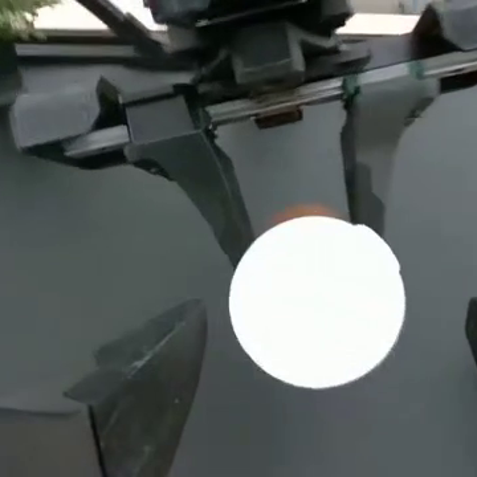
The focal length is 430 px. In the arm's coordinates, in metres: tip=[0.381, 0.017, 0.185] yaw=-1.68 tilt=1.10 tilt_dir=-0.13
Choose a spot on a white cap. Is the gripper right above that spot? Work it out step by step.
White cap: pixel (318, 304)
Spot straight below the gripper: (336, 313)
Error right in the picture ≈ -0.005 m
Error up in the picture ≈ -0.001 m
Picture right, in the arm's axes = (cos(yaw), sin(yaw)) = (cos(-1.68), sin(-1.68)) = (-0.109, -0.994)
Picture up, in the arm's axes = (-sin(yaw), cos(yaw)) = (0.994, -0.109)
Move = error right × picture right + error up × picture up = -0.005 × (-0.109, -0.994) + (-0.001) × (0.994, -0.109) = (0.000, 0.005) m
Goal = tip + move = (0.381, 0.017) + (0.000, 0.005) = (0.381, 0.022) m
Distance to move = √(0.000² + 0.005²) = 0.005 m
Lined up (within 0.02 m)? 0.005 < 0.02, so yes
